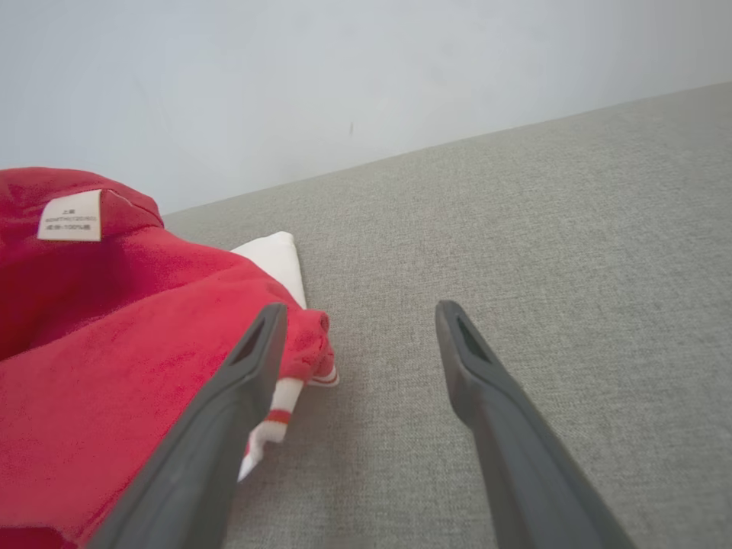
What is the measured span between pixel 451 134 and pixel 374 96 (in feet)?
0.379

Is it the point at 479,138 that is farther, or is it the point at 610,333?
the point at 479,138

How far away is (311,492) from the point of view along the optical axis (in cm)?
13.3

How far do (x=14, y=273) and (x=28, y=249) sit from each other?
0.042 ft

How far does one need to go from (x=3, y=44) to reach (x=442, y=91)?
0.609 m

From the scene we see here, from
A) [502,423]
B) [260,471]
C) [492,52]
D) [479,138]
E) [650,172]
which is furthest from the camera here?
[492,52]

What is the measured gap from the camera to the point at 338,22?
0.470m

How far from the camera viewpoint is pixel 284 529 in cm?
12.6

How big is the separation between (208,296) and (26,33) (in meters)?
0.624

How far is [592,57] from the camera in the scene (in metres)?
0.454

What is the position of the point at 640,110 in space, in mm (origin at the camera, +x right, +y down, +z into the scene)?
(231, -138, 313)

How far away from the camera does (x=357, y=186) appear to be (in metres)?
0.331

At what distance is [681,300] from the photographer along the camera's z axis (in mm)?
147

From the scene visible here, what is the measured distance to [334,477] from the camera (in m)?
0.135

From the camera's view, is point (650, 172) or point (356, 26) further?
point (356, 26)

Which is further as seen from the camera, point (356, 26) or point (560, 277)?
point (356, 26)

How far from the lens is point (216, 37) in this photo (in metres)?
0.493

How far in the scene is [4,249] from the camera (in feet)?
0.571

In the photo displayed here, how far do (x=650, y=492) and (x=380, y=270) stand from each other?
0.153m

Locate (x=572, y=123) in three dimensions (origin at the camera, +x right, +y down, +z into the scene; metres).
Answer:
(0.177, -0.130, 0.324)

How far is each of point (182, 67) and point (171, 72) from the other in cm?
1.9

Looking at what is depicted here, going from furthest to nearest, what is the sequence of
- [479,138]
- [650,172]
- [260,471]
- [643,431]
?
[479,138] → [650,172] → [260,471] → [643,431]

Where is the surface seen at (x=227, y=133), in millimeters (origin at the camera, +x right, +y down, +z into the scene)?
(-199, -204, 561)
